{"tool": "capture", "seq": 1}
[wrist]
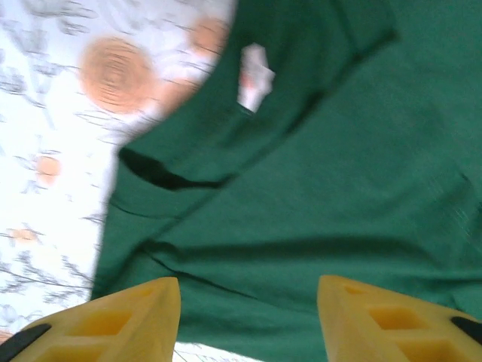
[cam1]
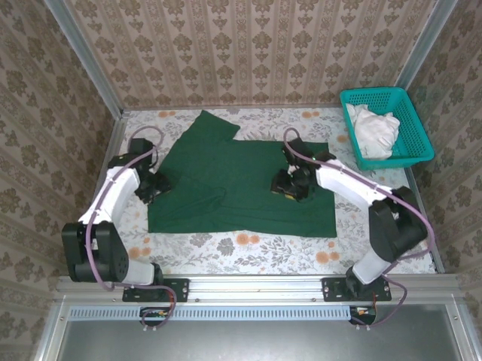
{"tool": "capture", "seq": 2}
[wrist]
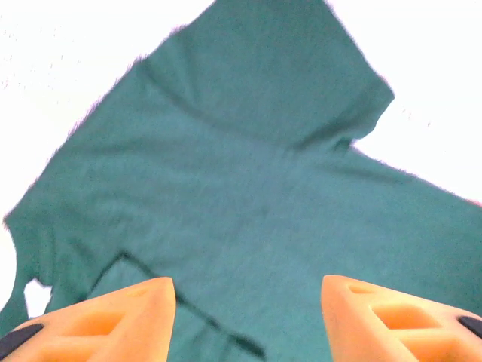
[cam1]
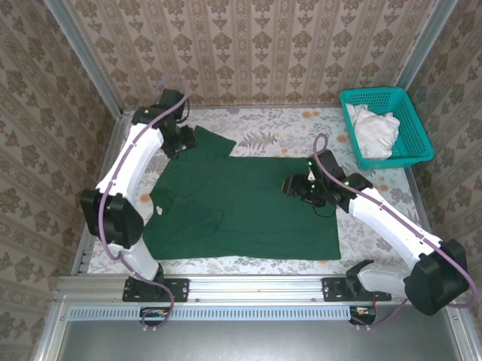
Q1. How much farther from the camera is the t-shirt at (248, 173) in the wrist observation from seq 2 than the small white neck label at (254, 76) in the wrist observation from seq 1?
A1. 12.3 cm

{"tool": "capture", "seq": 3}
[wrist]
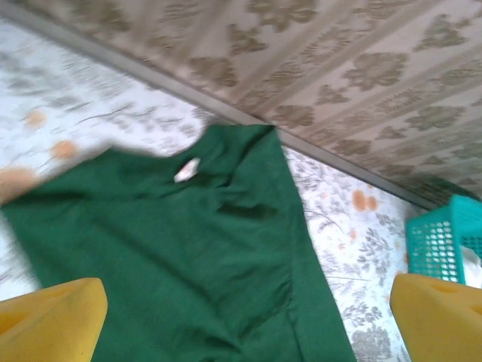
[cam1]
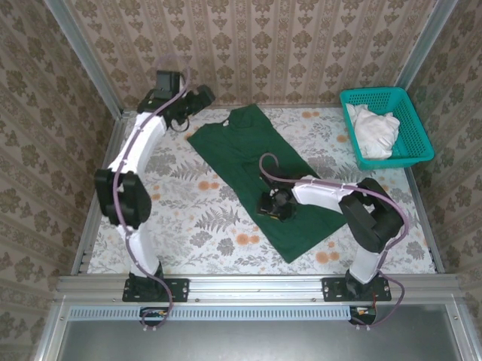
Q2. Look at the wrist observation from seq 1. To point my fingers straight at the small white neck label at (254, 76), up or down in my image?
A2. up

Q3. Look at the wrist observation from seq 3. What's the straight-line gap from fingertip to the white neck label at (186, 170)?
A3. 27.1 cm

